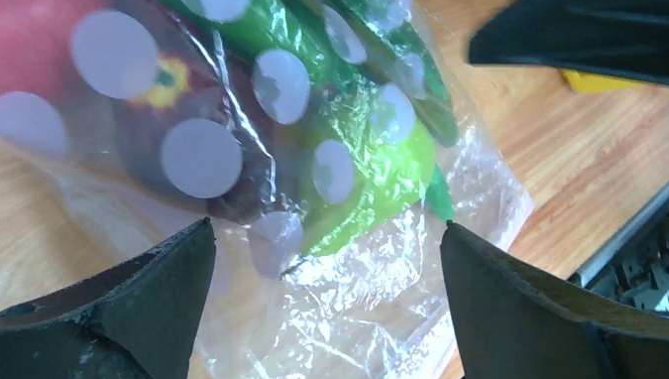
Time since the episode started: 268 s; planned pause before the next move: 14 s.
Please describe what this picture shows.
A see-through plastic bag with white dots, holding red, dark purple and green items, lies on a wood-look surface between dark gripper fingers.
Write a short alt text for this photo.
Black gripper fingers around a clear, white-dotted plastic bag of colorful produce-like items on a wooden surface.
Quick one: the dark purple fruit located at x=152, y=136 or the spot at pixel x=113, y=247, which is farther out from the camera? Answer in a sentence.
The spot at pixel x=113, y=247 is the more distant one.
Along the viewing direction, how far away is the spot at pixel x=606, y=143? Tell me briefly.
Somewhere near 41.9 centimeters.
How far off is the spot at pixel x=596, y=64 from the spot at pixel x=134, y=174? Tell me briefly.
Somewhere around 16.3 centimeters.
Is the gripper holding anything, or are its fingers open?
The black fingers look open around a clear plastic bag, and they don't appear to be gripping it.
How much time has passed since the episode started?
268 s have passed since the episode started.
